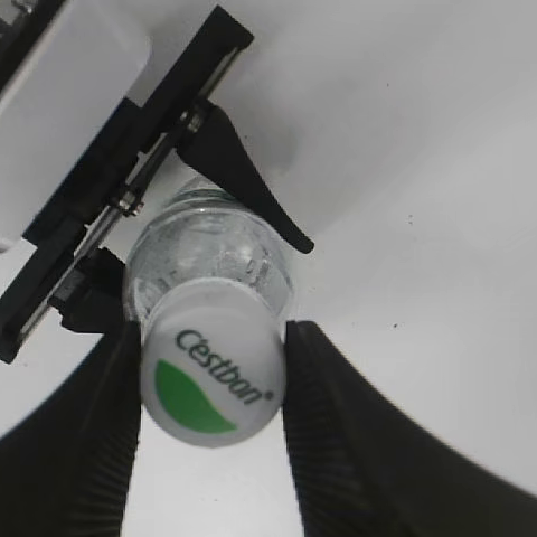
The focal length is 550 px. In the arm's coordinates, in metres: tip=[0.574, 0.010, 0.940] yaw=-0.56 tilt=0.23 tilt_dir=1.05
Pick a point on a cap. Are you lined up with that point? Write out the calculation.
Cap: pixel (214, 377)
Spot straight below the gripper: (214, 363)
Error right in the image ≈ 0.000 m
Error up in the image ≈ 0.000 m
Image right, in the arm's axes = (cos(yaw), sin(yaw)) = (cos(-0.56), sin(-0.56)) = (0.847, -0.531)
Image up, in the arm's axes = (-sin(yaw), cos(yaw)) = (0.531, 0.847)
Move = error right · image right + error up · image up = 0.000 · (0.847, -0.531) + 0.000 · (0.531, 0.847) = (0.000, 0.000) m
Target = tip + move = (0.574, 0.010) + (0.000, 0.000) = (0.574, 0.010) m
Length of the move = √(0.000² + 0.000²) = 0.000 m
Lined up (within 0.02 m)? 0.000 < 0.02, so yes
